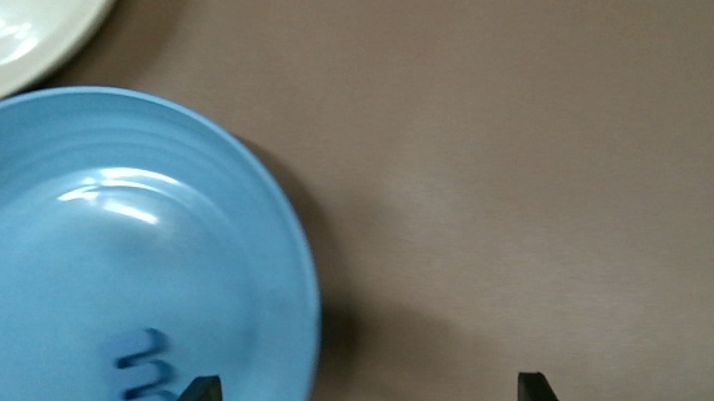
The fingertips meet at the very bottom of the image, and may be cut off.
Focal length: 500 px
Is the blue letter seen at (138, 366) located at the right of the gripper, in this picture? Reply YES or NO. NO
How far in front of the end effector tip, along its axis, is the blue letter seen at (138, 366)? The blue letter seen at (138, 366): 0.049 m.
